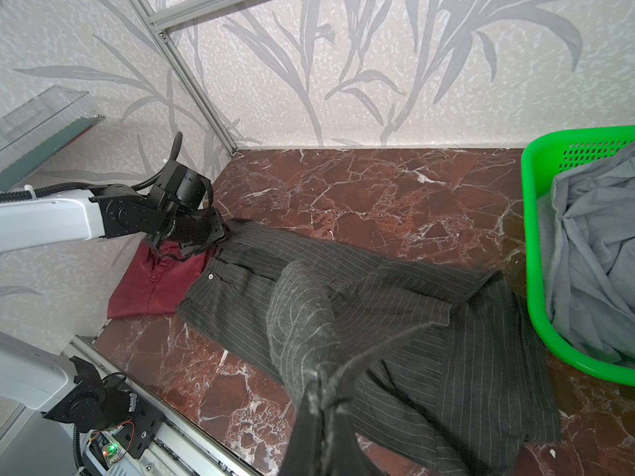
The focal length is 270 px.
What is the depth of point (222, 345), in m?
0.544
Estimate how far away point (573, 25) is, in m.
0.445
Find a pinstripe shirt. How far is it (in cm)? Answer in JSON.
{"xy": [454, 397], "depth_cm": 37.8}
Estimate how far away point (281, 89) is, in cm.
76.7
